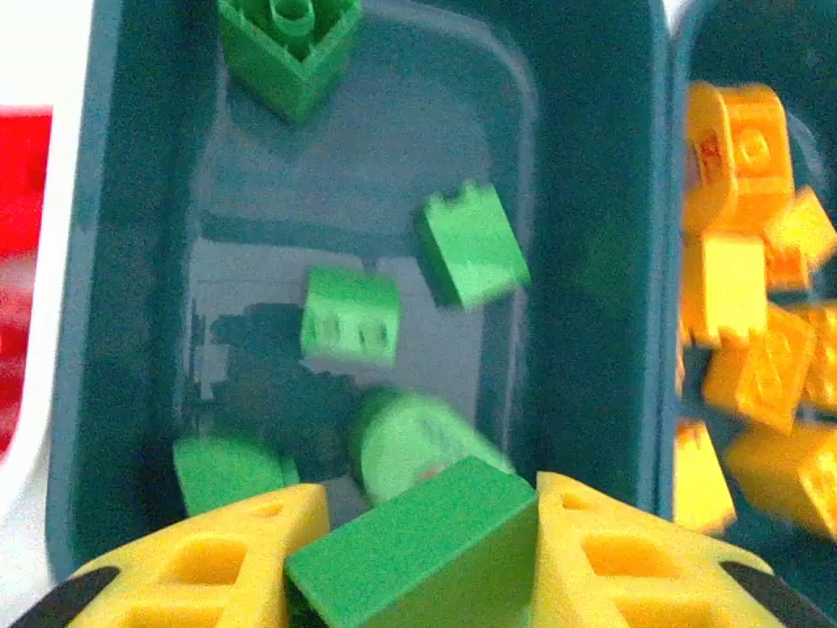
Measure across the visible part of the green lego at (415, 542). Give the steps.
Physical span ~ 3.0 cm
Opposite edges: (315, 542), (536, 542)
Span in the image = 536 - 315 = 221 px
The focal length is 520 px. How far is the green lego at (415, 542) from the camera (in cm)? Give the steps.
Distance from the camera = focal length * physical span / span in the image = 520 * 3.0 / 221 = 7.1 cm
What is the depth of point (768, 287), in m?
0.25
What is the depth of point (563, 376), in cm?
19.5
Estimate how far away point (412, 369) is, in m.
0.20
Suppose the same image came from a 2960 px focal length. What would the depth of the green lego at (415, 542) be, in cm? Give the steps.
Distance from the camera = focal length * physical span / span in the image = 2960 * 3.0 / 221 = 40.2 cm
